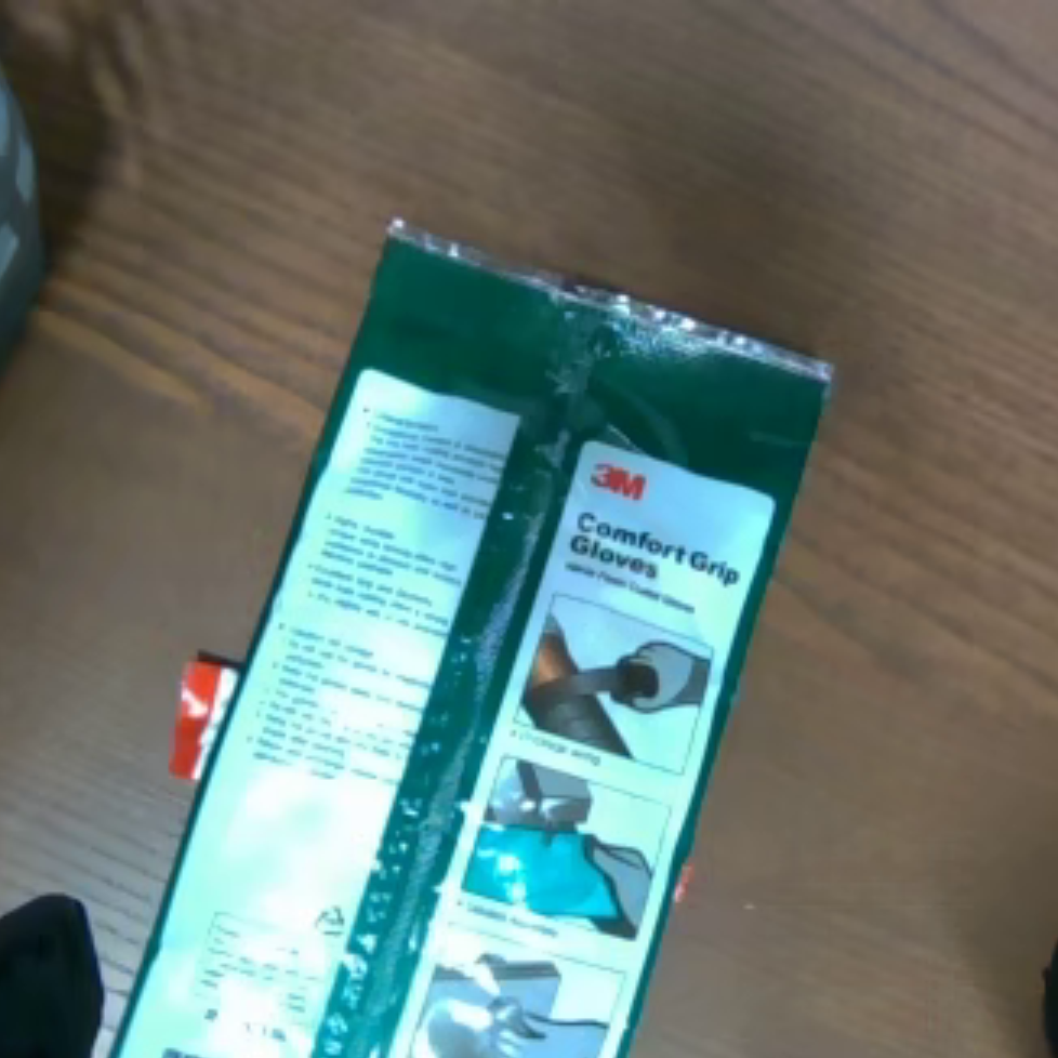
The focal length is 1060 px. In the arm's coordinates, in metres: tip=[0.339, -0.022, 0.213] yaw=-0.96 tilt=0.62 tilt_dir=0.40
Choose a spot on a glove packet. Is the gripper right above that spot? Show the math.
Glove packet: pixel (491, 748)
Spot straight below the gripper: (455, 817)
Gap right in the picture ≈ 0.010 m
Gap up in the picture ≈ 0.019 m
Picture right, in the arm's axes = (cos(yaw), sin(yaw)) = (cos(-0.96), sin(-0.96)) = (0.574, -0.819)
Picture up, in the arm's axes = (-sin(yaw), cos(yaw)) = (0.819, 0.574)
Move = gap right · picture right + gap up · picture up = 0.010 · (0.574, -0.819) + 0.019 · (0.819, 0.574) = (0.021, 0.003) m
Target = tip + move = (0.339, -0.022) + (0.021, 0.003) = (0.360, -0.019) m
Distance to move = √(0.021² + 0.003²) = 0.021 m
Lined up (within 0.02 m)? 0.021 ≥ 0.02, so no
